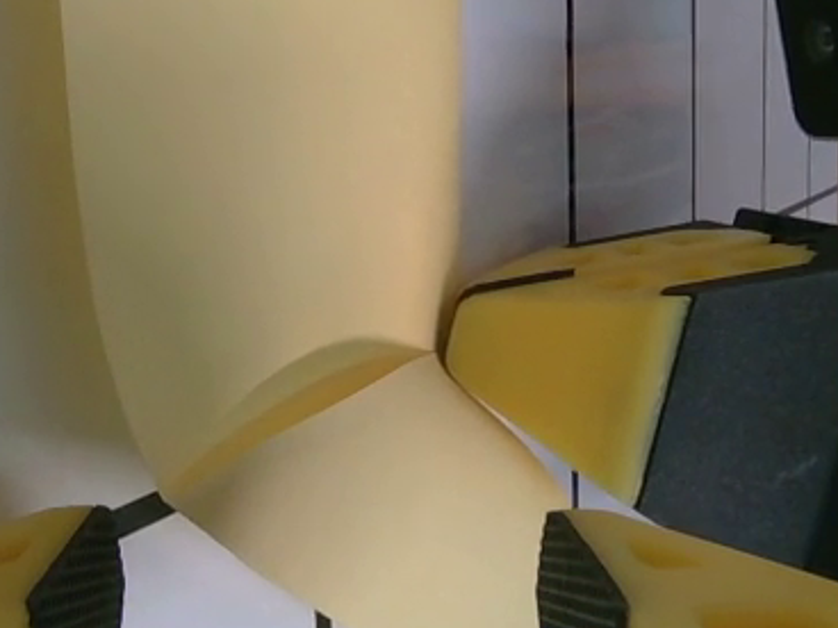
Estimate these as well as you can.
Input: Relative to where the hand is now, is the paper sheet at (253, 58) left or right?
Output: left
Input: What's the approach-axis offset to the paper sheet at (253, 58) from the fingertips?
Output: approximately 5.2 cm
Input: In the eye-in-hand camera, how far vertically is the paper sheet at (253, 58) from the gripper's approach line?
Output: 3.7 cm up
